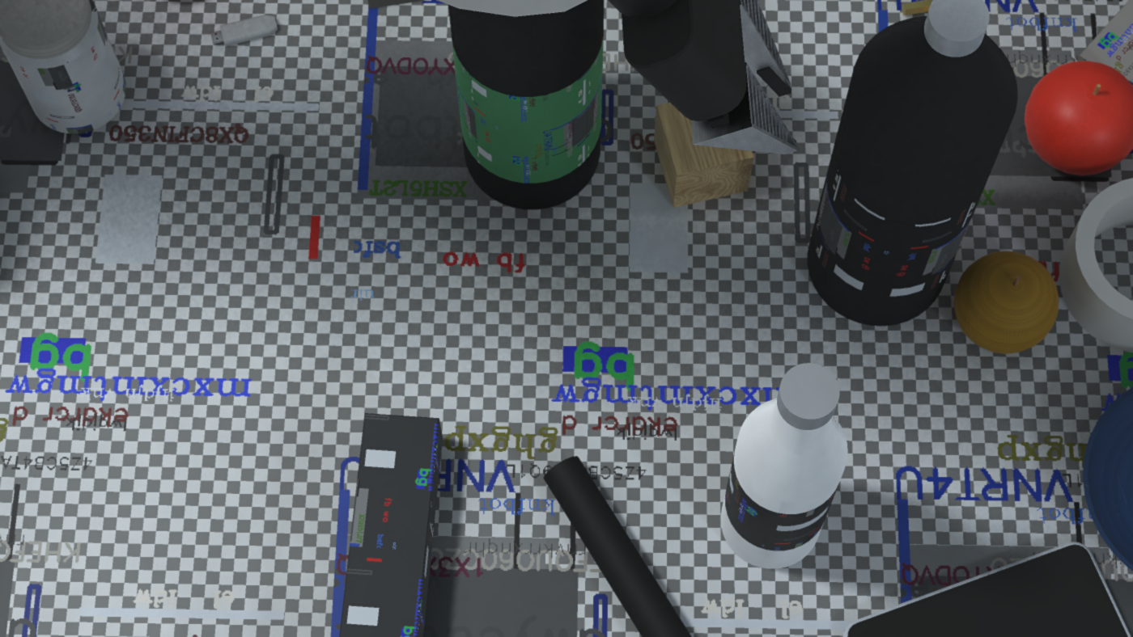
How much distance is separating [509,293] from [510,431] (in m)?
0.091

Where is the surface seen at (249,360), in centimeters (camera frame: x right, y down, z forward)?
(-19.6, 2.6, 133.6)

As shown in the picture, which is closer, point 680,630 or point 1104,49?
point 680,630

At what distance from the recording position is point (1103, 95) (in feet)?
4.355

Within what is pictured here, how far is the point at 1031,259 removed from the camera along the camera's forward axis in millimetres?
1306

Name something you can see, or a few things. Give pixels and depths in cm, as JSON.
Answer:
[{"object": "bottle", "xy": [785, 470], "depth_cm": 113.9}, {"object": "plug", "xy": [245, 30], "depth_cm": 141.4}]

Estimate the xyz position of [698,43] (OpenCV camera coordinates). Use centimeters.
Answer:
(5.7, -11.9, 93.0)

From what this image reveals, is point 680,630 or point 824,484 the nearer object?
point 824,484

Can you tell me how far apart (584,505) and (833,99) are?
32.6 cm

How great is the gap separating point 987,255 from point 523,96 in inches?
12.09

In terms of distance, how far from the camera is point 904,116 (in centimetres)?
111.5

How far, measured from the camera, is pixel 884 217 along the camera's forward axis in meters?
1.199

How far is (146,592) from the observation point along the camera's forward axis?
4.206ft

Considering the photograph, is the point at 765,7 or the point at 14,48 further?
the point at 765,7

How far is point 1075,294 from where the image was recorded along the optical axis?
52.20 inches

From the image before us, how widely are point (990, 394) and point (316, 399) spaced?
16.29 inches

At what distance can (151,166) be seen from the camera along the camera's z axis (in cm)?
138.5

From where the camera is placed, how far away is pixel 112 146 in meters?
1.390
